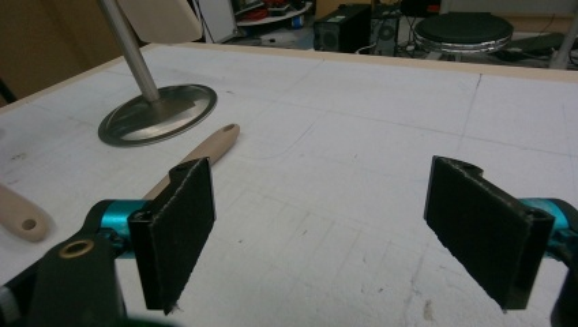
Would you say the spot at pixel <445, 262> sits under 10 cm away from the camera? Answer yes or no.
No
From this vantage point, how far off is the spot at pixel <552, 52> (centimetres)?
150.2 cm
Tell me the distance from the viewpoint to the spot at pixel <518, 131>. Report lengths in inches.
9.9 in
